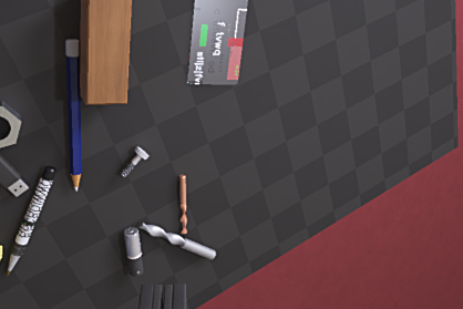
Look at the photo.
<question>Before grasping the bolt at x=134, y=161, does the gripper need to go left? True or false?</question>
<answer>true</answer>
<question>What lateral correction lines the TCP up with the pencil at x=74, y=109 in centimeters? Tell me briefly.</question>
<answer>Approximately 8.9 cm left.</answer>
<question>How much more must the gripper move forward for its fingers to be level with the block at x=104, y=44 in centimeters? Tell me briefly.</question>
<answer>Estimated 21.6 cm.</answer>
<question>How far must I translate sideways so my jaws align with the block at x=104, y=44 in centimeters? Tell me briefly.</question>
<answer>5.7 cm left, roughly.</answer>
